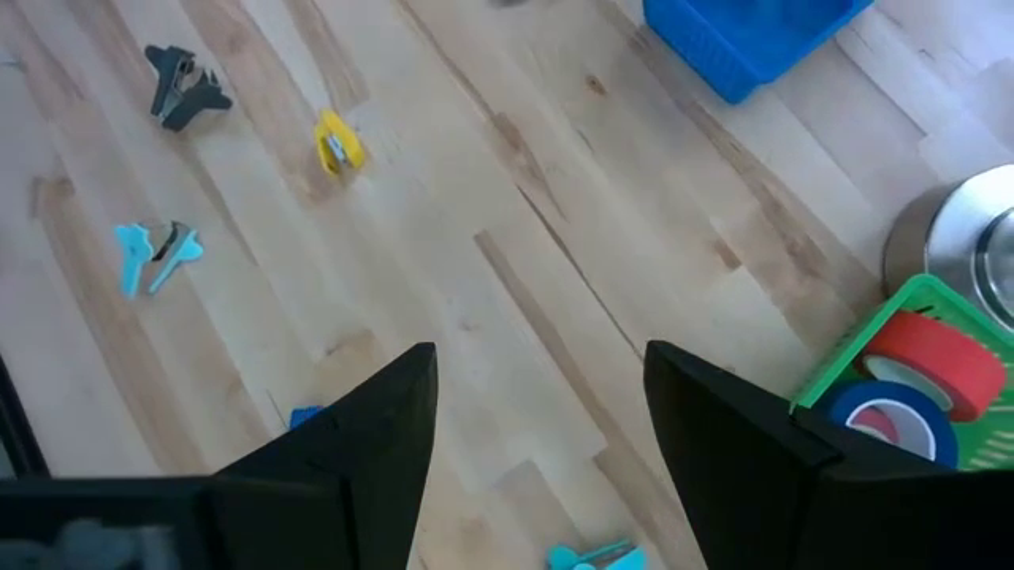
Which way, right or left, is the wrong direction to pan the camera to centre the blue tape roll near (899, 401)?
left
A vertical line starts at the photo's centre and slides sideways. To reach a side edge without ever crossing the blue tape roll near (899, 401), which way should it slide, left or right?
left
